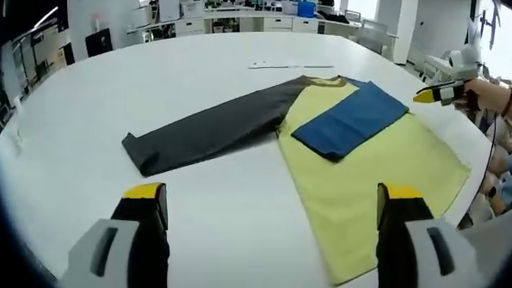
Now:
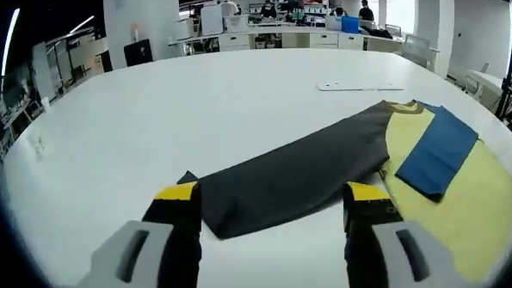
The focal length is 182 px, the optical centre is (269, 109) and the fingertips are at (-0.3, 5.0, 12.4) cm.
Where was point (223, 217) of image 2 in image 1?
[145, 161]
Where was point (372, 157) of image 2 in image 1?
[268, 119]
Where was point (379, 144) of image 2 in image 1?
[281, 109]
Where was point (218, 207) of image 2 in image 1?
[144, 155]
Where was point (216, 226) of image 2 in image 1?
[140, 166]
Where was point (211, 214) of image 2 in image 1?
[138, 159]
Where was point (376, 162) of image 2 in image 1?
[270, 123]
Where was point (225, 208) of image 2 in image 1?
[148, 155]
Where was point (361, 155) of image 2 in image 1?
[259, 117]
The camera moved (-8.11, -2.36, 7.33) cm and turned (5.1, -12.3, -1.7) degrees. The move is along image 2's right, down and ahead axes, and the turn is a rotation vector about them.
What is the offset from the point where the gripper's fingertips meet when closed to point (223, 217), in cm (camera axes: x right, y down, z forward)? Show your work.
In image 1: (145, 161)
Lens distortion: too large to triangulate
Estimated depth ≈ 16.1 cm
Right of the camera ≈ -4.9 cm
Down from the camera ≈ 11.4 cm
From the fingertips = (right, down, depth) − fingertips = (-4.9, 11.4, 16.1) − (-0.3, 5.0, 12.4) = (-4.6, 6.4, 3.7) cm
Is that point where the fingertips would close? no
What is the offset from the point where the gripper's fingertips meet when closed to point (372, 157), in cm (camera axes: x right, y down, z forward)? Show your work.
In image 1: (268, 119)
Lens distortion: too large to triangulate
Estimated depth ≈ 21.4 cm
Right of the camera ≈ 14.0 cm
Down from the camera ≈ 6.7 cm
From the fingertips = (right, down, depth) − fingertips = (14.0, 6.7, 21.4) − (-0.3, 5.0, 12.4) = (14.3, 1.7, 9.0) cm
Is that point where the fingertips would close? no
